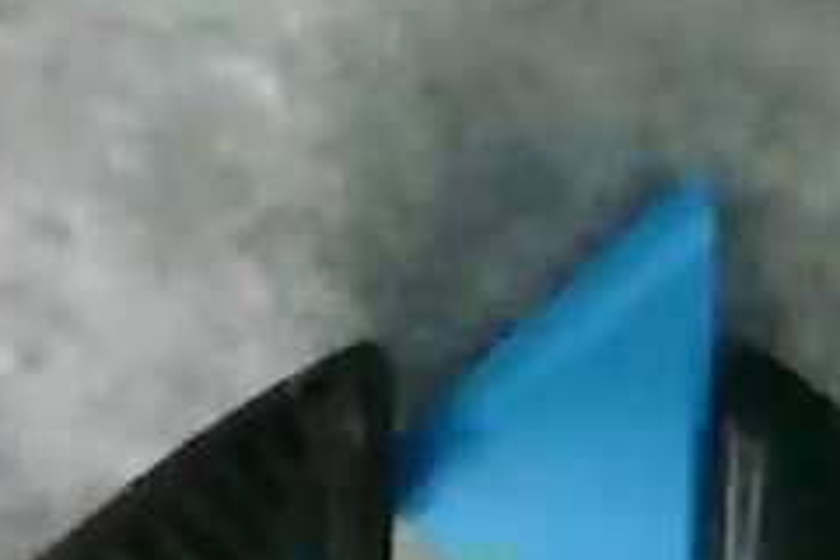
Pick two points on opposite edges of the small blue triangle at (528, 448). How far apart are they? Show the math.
Actual span: about 2.3 cm
Edge pixels: (400, 442), (715, 457)
Apparent span = sqrt((715 - 400)^2 + (457 - 442)^2) = 315 px
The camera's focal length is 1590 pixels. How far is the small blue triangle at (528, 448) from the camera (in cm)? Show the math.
Depth = focal length * actual span / apparent span = 1590 * 2.3 / 315 = 11.6 cm
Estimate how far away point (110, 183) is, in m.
0.113
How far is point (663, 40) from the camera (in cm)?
10.5
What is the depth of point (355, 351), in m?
0.115
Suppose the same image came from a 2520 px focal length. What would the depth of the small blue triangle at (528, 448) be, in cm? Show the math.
Depth = focal length * actual span / apparent span = 2520 * 2.3 / 315 = 18.4 cm
